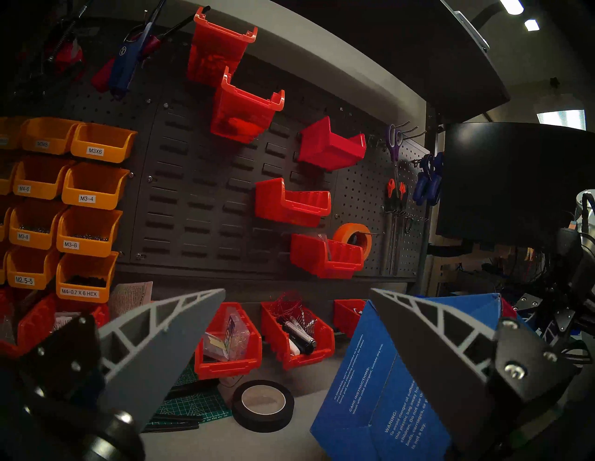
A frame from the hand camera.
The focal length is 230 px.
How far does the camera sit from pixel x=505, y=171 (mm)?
540
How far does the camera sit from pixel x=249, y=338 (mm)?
365
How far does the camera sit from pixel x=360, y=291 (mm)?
700
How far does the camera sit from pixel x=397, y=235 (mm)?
739
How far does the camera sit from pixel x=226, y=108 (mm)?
340
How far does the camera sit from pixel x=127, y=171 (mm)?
373
